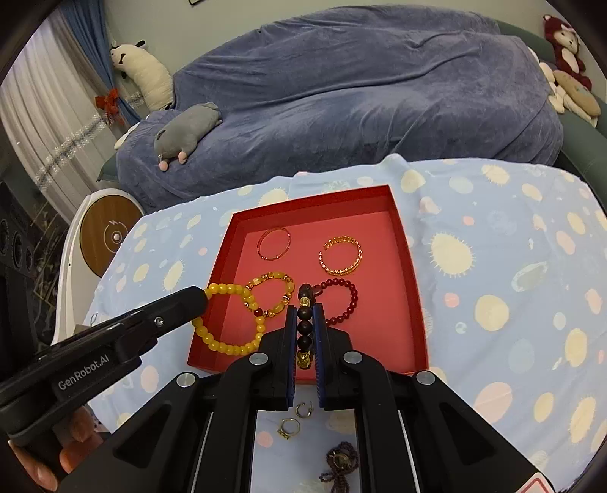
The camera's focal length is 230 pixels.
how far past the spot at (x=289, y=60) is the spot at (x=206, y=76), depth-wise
6.6 inches
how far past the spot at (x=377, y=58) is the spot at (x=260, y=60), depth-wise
5.3 inches
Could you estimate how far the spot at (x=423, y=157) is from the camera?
28.8 inches
